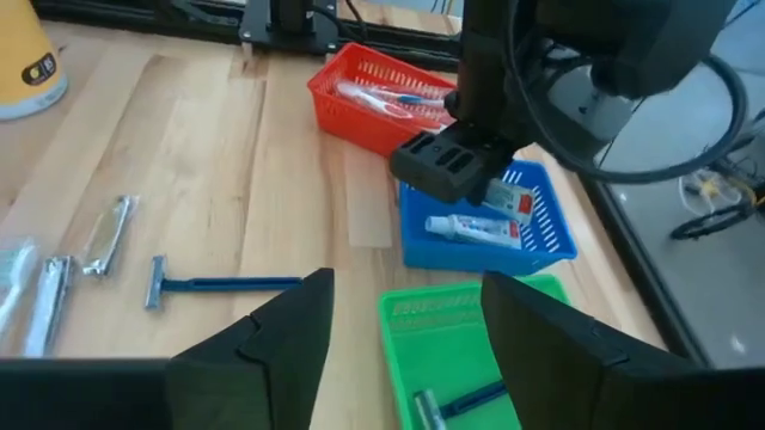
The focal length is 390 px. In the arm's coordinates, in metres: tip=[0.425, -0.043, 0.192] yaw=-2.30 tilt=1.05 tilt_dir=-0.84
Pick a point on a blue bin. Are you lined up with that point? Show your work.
Blue bin: at (432, 251)
Going straight down, the gripper lands at: (338, 426)
Gap right in the image ≈ 0.065 m
Gap up in the image ≈ 0.127 m
Image right, in the arm's axes = (cos(yaw), sin(yaw)) = (cos(-2.30), sin(-2.30)) = (-0.666, -0.746)
Image up, in the arm's axes = (-sin(yaw), cos(yaw)) = (0.746, -0.666)
Move = gap right × image right + gap up × image up = 0.065 × (-0.666, -0.746) + 0.127 × (0.746, -0.666) = (0.051, -0.133) m
Target = tip + move = (0.425, -0.043) + (0.051, -0.133) = (0.476, -0.176) m
Length of the move = √(0.051² + (-0.133)²) = 0.142 m
Lined up (within 0.02 m)? 0.142 ≥ 0.02, so no
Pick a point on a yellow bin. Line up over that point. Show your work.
Yellow bin: at (32, 78)
Going straight down, the gripper lands at: (338, 426)
Gap right in the image ≈ -0.308 m
Gap up in the image ≈ 0.272 m
Image right, in the arm's axes = (cos(yaw), sin(yaw)) = (cos(-2.30), sin(-2.30)) = (-0.666, -0.746)
Image up, in the arm's axes = (-sin(yaw), cos(yaw)) = (0.746, -0.666)
Move = gap right × image right + gap up × image up = -0.308 × (-0.666, -0.746) + 0.272 × (0.746, -0.666) = (0.408, 0.049) m
Target = tip + move = (0.425, -0.043) + (0.408, 0.049) = (0.833, 0.006) m
Length of the move = √(0.408² + 0.049²) = 0.411 m
Lined up already (within 0.02 m)? 0.411 ≥ 0.02, so no
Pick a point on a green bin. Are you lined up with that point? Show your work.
Green bin: at (439, 356)
Going straight down, the gripper lands at: (338, 426)
Gap right in the image ≈ 0.077 m
Gap up in the image ≈ 0.052 m
Image right, in the arm's axes = (cos(yaw), sin(yaw)) = (cos(-2.30), sin(-2.30)) = (-0.666, -0.746)
Image up, in the arm's axes = (-sin(yaw), cos(yaw)) = (0.746, -0.666)
Move = gap right × image right + gap up × image up = 0.077 × (-0.666, -0.746) + 0.052 × (0.746, -0.666) = (-0.012, -0.092) m
Target = tip + move = (0.425, -0.043) + (-0.012, -0.092) = (0.413, -0.135) m
Length of the move = √((-0.012)² + (-0.092)²) = 0.093 m
Lined up (within 0.02 m)? 0.093 ≥ 0.02, so no
